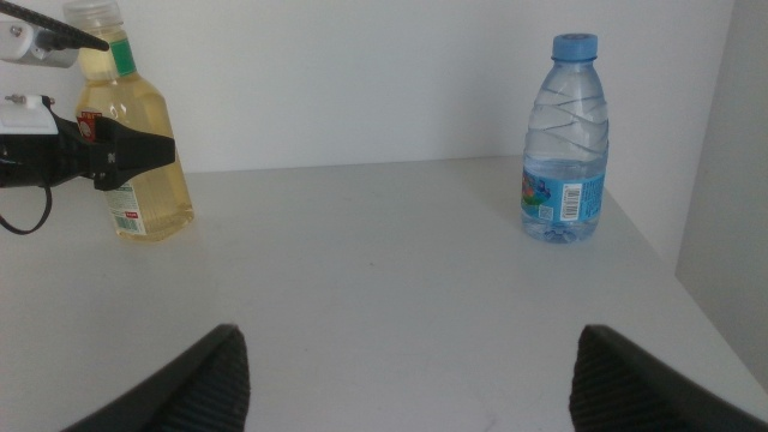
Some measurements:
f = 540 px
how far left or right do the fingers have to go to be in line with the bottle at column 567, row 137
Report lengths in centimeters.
I need to move sideways to line up with the bottle at column 567, row 137, and the move is 13.3 centimetres right.
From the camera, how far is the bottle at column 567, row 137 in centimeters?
The z-distance from the camera to the bottle at column 567, row 137 is 42.0 centimetres.
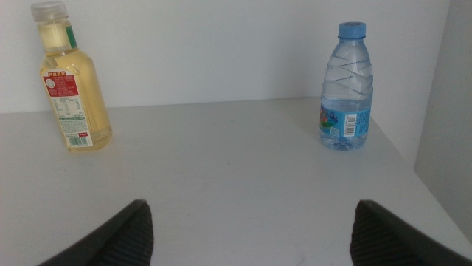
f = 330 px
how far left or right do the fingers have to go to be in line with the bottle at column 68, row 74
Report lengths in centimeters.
I need to move sideways to line up with the bottle at column 68, row 74, and the move is 23.0 centimetres left.
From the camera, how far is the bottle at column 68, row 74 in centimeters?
The z-distance from the camera to the bottle at column 68, row 74 is 44.4 centimetres.
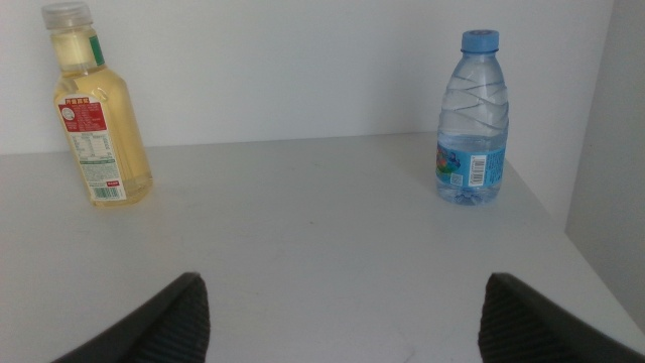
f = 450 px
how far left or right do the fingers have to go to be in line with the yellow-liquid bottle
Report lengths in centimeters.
I need to move sideways to line up with the yellow-liquid bottle, and the move is 23.1 centimetres left.
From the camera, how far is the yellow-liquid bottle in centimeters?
The z-distance from the camera to the yellow-liquid bottle is 44.5 centimetres.
